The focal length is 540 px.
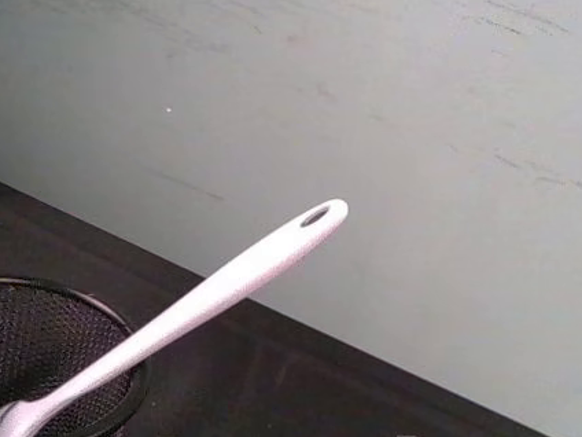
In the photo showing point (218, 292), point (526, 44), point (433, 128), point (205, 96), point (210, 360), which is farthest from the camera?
point (205, 96)

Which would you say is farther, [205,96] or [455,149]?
[205,96]

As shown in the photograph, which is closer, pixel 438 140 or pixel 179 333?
pixel 179 333

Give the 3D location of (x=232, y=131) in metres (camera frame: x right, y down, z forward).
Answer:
(-0.079, -0.116, 0.731)

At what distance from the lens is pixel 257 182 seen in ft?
2.44

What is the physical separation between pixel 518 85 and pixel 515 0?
8.9 cm

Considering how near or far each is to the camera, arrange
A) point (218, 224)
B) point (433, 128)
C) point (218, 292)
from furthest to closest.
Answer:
point (218, 224), point (433, 128), point (218, 292)

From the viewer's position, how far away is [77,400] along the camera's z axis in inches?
7.57

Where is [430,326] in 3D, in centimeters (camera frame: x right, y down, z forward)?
(19.0, 14.9, 75.1)

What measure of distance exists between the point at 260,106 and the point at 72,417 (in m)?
0.56

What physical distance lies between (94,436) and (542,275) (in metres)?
0.66

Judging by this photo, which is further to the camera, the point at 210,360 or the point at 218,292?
the point at 210,360

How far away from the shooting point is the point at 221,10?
0.69m

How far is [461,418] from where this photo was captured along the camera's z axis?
1.290 ft

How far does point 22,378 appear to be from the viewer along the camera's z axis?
211mm

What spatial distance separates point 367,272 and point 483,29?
32.6 centimetres

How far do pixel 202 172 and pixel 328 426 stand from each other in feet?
1.59

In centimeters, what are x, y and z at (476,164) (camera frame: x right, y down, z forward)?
(22.2, -6.4, 67.4)

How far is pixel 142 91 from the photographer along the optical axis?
74.3 centimetres

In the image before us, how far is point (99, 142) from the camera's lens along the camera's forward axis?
2.562 feet

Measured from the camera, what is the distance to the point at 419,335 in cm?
75.9

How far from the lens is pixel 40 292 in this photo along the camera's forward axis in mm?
200

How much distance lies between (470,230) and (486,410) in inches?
12.83
